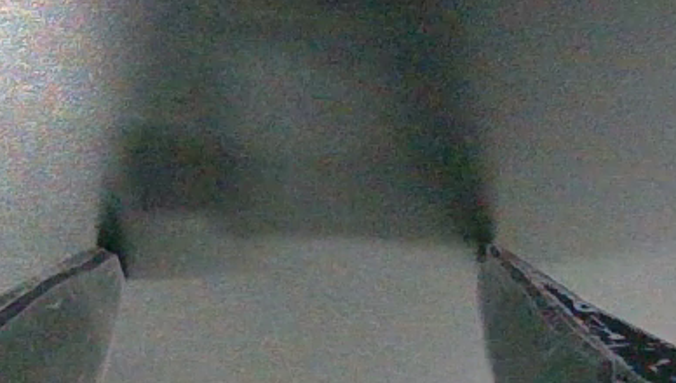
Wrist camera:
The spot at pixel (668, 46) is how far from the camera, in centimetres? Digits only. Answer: 11.9
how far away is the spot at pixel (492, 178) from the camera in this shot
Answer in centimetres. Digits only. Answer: 13.5
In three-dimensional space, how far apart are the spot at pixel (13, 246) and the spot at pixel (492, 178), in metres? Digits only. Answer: 0.091
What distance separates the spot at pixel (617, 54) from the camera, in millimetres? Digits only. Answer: 120
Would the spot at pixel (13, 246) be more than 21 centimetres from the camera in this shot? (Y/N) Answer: N
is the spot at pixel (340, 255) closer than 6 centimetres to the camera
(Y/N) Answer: N
